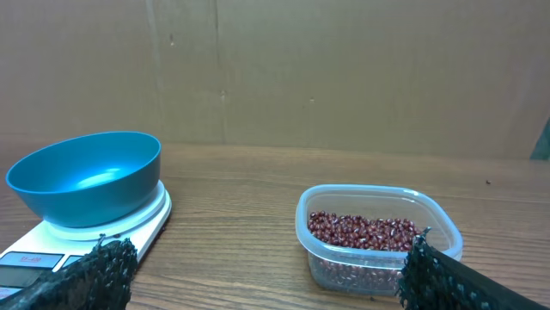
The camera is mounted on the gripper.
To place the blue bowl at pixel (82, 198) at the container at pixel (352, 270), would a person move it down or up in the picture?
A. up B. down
B
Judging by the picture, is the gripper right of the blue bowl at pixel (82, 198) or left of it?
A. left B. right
B
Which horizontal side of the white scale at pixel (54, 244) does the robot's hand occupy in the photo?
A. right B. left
A
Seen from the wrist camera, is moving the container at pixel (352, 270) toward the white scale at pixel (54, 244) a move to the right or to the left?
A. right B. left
B
